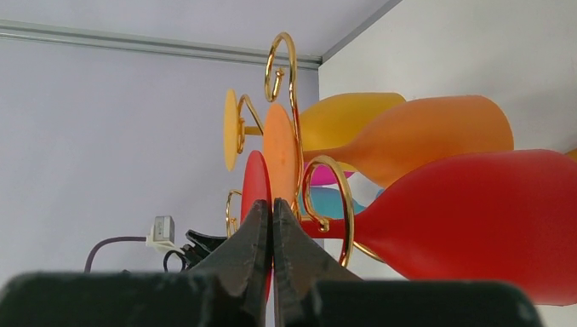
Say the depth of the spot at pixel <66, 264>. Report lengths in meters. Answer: Depth: 0.734 meters.
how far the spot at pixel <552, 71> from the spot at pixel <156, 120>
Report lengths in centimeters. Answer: That's roughly 72.3 centimeters.
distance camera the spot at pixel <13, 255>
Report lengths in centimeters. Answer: The depth is 70.2 centimeters.
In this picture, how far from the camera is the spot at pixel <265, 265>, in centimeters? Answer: 8.1 centimeters or so.
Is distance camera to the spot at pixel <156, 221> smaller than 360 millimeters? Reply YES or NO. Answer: NO
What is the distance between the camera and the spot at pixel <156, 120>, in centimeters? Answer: It's 82.4 centimeters away.
